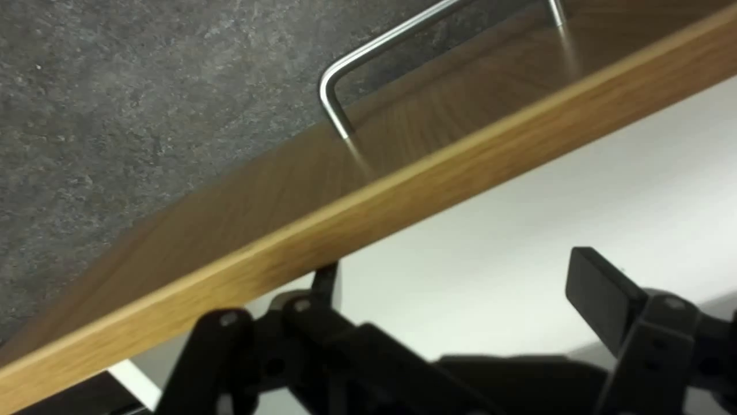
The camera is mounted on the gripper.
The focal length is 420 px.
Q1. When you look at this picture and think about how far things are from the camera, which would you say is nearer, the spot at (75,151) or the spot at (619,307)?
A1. The spot at (619,307).

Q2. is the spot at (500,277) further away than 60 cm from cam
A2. No.

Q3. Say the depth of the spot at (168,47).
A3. 92 cm.

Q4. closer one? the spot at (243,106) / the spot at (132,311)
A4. The spot at (132,311).

